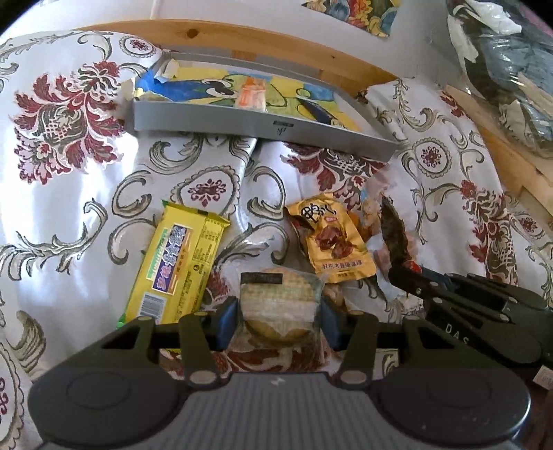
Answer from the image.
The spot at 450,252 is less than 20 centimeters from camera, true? No
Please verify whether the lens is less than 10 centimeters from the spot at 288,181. No
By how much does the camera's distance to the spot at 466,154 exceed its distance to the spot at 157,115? 9.1 centimeters
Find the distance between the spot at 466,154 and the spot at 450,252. 17.8 centimeters
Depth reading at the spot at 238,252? 20.9 centimeters
